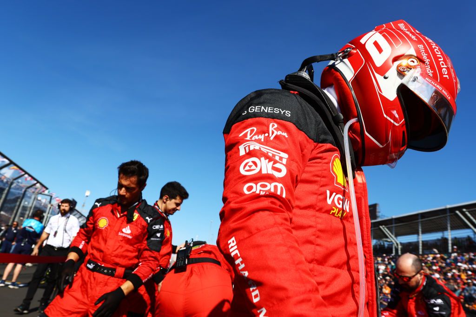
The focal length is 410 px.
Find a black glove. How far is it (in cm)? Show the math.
Position in the image: (66, 275)
Endpoints: (60, 292), (72, 259)
Apparent size = sqrt((72 - 60)^2 + (292 - 259)^2) = 35 px
Real size ≈ 23.3 cm
Depth = focal length * real size / apparent size = 410 * 23.3 / 35 = 272.9 cm
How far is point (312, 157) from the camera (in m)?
1.187
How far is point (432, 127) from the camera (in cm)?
170.8
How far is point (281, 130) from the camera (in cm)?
111.1
